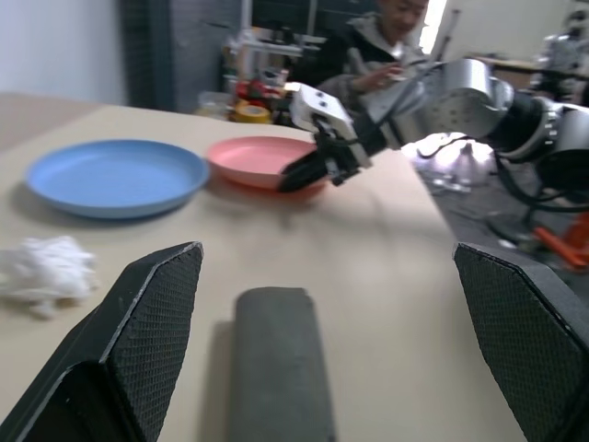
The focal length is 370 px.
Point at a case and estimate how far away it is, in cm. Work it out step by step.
Location: (275, 369)
Edges: (230, 364), (325, 364)
Size in pixels = 325 − 230 = 95 px
Real size ≈ 5.8 cm
Distance = focal length × real size ÷ size in pixels = 370 × 5.8 ÷ 95 = 22.6 cm
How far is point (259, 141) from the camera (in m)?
0.584
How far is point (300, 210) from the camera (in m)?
0.449
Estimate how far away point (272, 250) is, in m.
0.368
